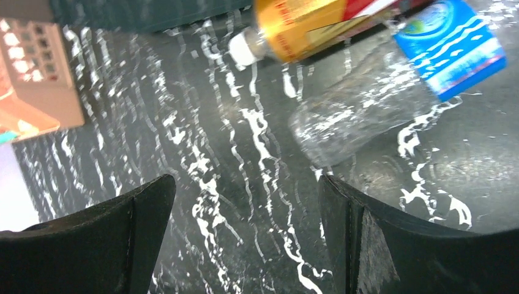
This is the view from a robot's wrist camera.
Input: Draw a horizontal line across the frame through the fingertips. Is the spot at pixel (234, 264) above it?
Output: no
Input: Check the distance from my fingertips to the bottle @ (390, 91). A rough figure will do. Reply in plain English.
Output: approx 0.12 m
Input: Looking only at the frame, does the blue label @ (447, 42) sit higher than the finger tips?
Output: yes
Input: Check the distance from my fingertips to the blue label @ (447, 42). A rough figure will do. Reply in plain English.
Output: approx 0.15 m
